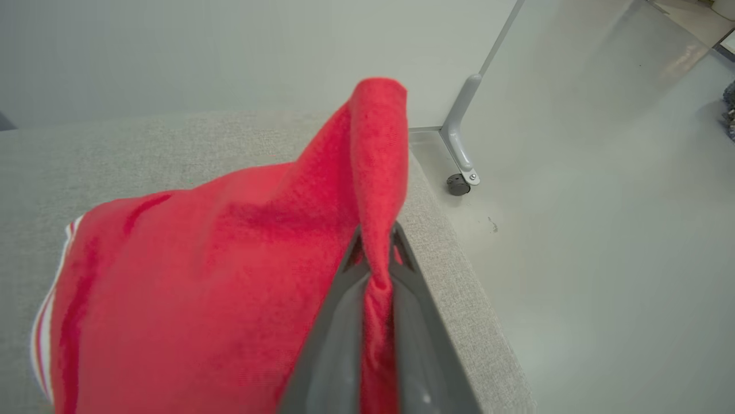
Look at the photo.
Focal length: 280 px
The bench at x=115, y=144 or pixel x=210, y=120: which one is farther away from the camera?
Looks like pixel x=210, y=120.
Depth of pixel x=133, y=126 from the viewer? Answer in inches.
Approximately 10in.
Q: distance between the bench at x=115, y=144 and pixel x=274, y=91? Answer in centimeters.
My estimate is 38cm.
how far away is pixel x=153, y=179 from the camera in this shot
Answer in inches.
It's roughly 9in from the lens.
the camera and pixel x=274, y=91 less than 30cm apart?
No
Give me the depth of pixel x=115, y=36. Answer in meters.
0.41m or so.
